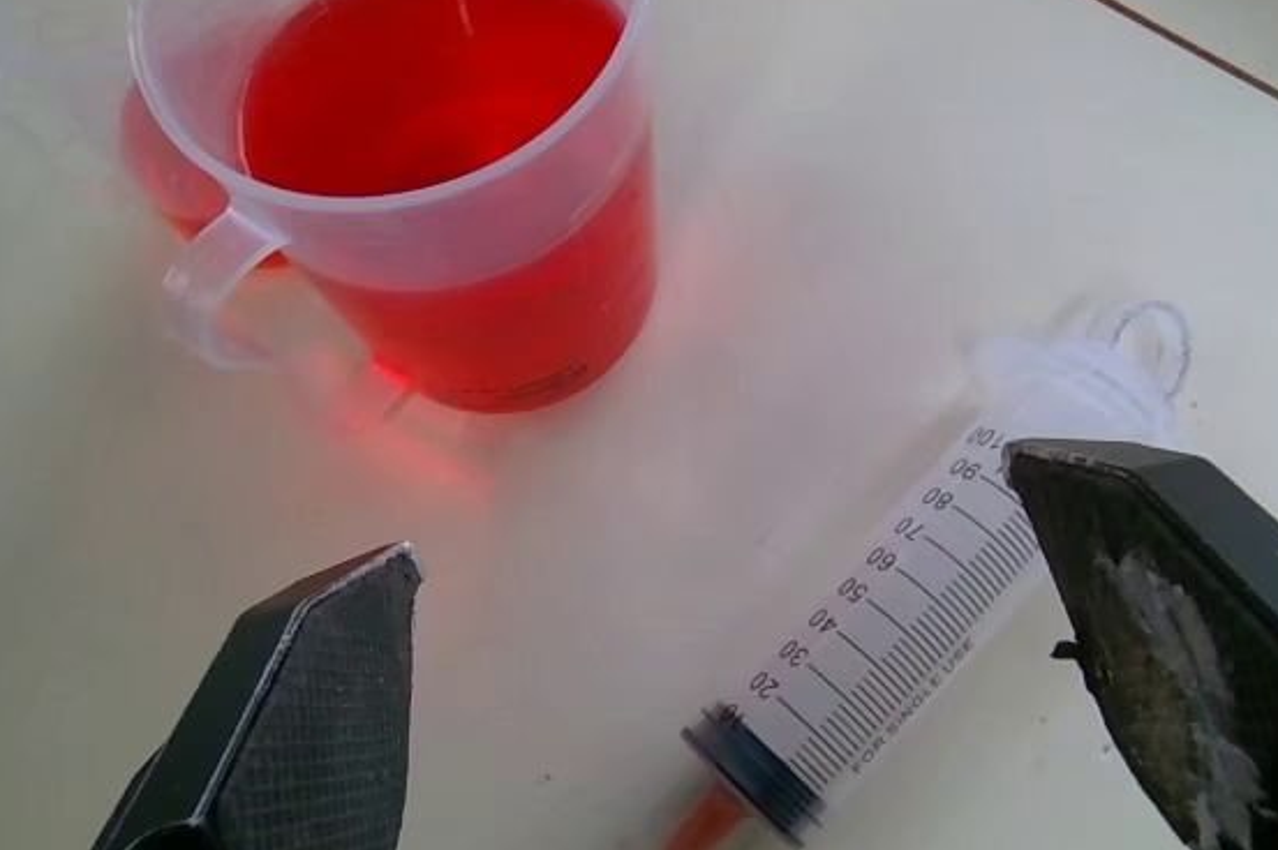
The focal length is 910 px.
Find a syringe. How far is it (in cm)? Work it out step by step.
Position in the image: (948, 567)
Endpoints: (670, 835), (1166, 305)
Span in pixels = √((1166 - 670)² + (835 - 305)²) = 726 px
True span ≈ 17.9 cm
Distance from the camera = focal length · true span / span in pixels = 910 · 17.9 / 726 = 22.4 cm
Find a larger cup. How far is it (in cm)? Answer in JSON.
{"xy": [495, 287], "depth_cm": 15.9}
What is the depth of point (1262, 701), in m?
0.063
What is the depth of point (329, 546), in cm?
22.0
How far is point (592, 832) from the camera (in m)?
0.202
